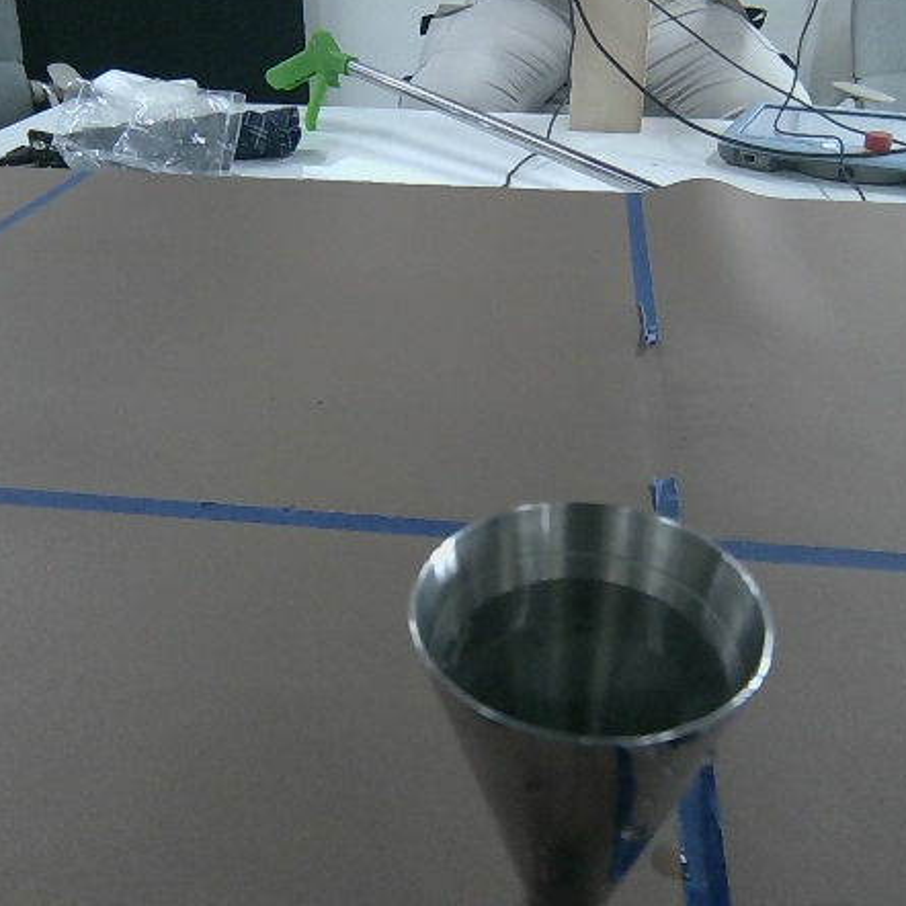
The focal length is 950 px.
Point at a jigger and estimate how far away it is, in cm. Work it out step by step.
Location: (589, 638)
Edges: (461, 746), (767, 611)
Apparent size = √((767 − 461)² + (746 − 611)²) = 334 px
Physical size ≈ 4.6 cm
Depth = focal length × physical size / apparent size = 950 × 4.6 / 334 = 13.1 cm
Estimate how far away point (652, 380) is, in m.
0.429
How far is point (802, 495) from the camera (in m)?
0.352
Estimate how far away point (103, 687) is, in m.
0.268
